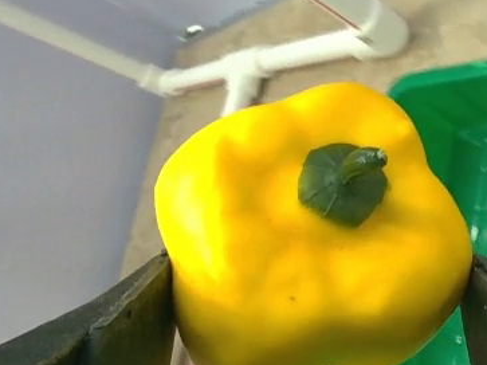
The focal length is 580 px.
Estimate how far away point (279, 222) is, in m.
0.119
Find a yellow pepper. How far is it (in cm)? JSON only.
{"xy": [313, 228], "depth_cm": 12.0}
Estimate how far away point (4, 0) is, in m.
0.671
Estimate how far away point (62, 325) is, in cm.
9.8
